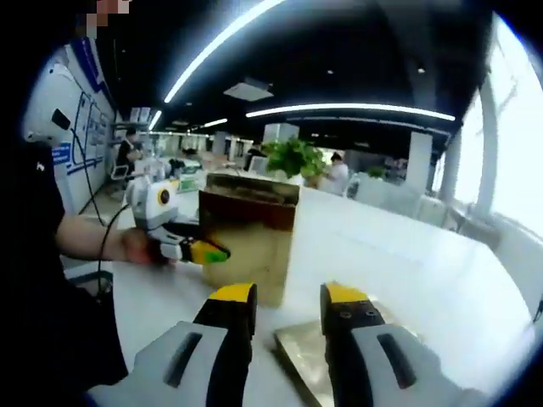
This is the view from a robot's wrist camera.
For this image, determine the depth of the point at (167,113). (in centimeters) Roughly is fine. 449 cm
depth of the point at (320,61)
(in centimeters) Roughly is fine. 239 cm
Compared with the point at (319,303), is the point at (253,55) farther from the camera? True or false? true
Tell me how far it is between the point at (347,72) and the point at (160,92). (in centimeters) Roughly is fine. 460 cm
Which of these two is further from the camera: the point at (160,92), the point at (428,285)? the point at (160,92)
Taking depth into account, what's the distance between the point at (428,285) and the point at (167,113)? (in centimeters) Roughly is fine. 680 cm
Estimate the real-world distance between the point at (319,303) and the point at (253,55). (in centimeters) Roughly is fine. 357 cm
